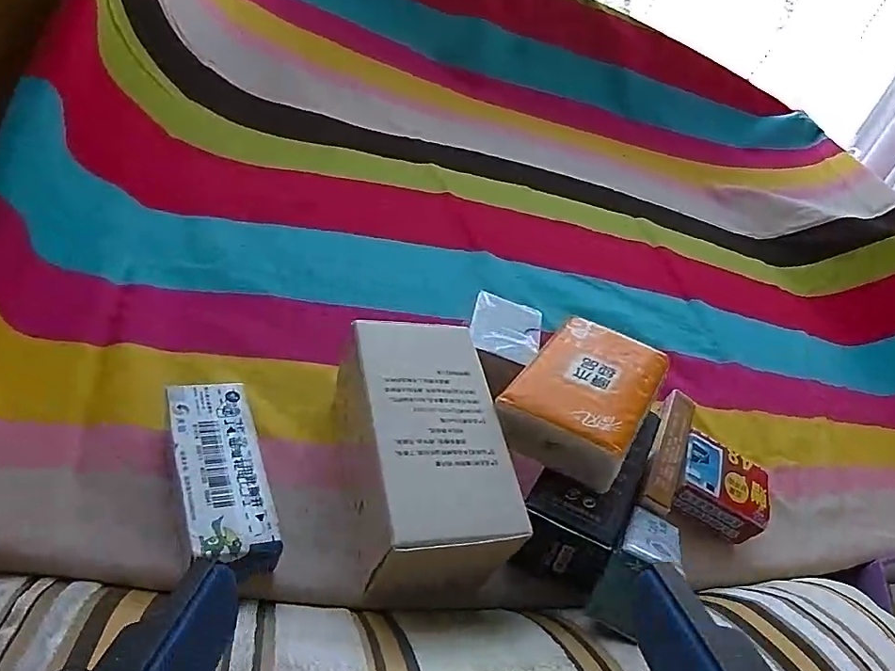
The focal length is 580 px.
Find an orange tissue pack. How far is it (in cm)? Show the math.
Pixel: (577, 411)
Edge pixels: (522, 370), (637, 428)
Size in the image = sqrt((637 - 522)**2 + (428 - 370)**2) = 129 px
Real size ~ 4.9 cm
Depth = focal length * real size / size in the image = 580 * 4.9 / 129 = 22.0 cm
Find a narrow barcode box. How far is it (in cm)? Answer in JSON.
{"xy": [221, 482], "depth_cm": 18.9}
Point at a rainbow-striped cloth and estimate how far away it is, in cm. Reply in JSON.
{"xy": [442, 181], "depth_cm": 39.9}
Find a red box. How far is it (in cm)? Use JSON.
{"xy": [718, 491], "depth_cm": 25.6}
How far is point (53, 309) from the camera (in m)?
0.226
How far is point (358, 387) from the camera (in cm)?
20.9
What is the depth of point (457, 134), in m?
0.461
